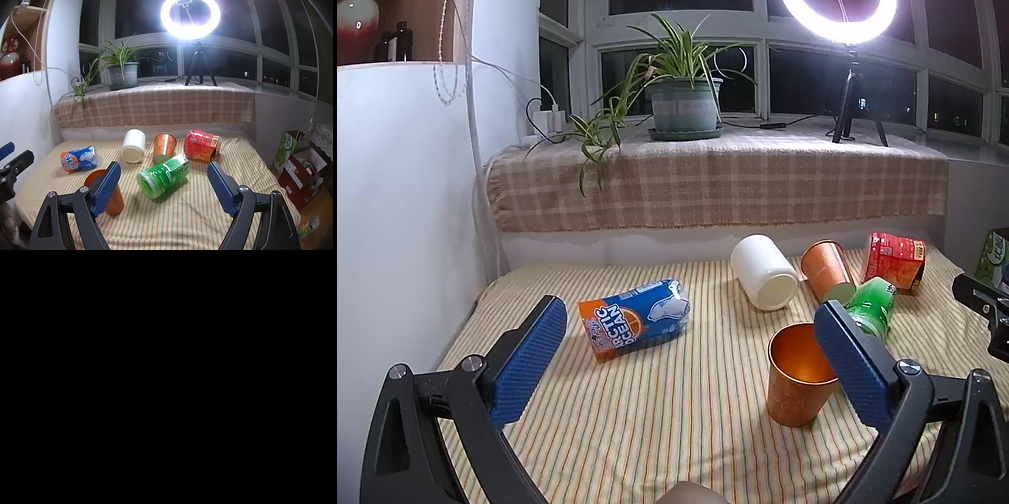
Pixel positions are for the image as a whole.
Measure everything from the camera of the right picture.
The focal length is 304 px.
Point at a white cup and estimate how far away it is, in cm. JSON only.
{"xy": [765, 278], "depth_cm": 35.7}
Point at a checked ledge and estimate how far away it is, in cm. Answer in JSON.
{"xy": [716, 184], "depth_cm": 47.8}
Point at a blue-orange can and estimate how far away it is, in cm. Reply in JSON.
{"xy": [637, 320], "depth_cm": 31.2}
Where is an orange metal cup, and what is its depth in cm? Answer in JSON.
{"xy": [795, 384], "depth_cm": 18.5}
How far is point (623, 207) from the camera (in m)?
0.490
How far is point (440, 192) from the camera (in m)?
0.359
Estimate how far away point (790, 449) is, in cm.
19.2
